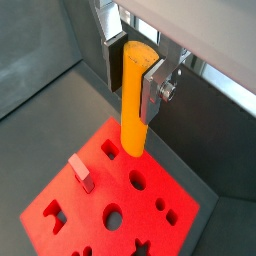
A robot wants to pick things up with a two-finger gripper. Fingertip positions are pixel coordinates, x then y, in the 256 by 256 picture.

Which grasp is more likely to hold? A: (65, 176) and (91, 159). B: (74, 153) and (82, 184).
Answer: A

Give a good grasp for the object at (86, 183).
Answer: [[74, 185], [90, 166]]

